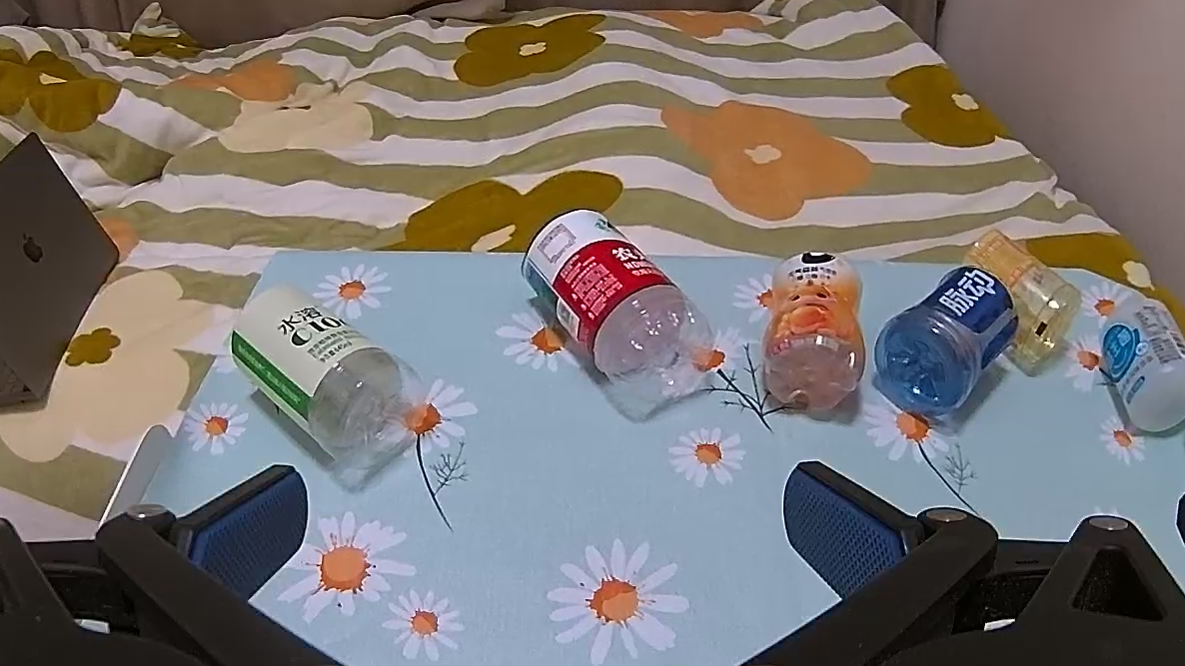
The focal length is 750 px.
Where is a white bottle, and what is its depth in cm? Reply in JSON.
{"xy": [346, 391], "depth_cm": 36.8}
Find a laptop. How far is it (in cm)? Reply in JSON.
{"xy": [18, 256], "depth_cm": 67.5}
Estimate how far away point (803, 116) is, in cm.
103.5
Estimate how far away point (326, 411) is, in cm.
36.5
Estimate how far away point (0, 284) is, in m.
0.635
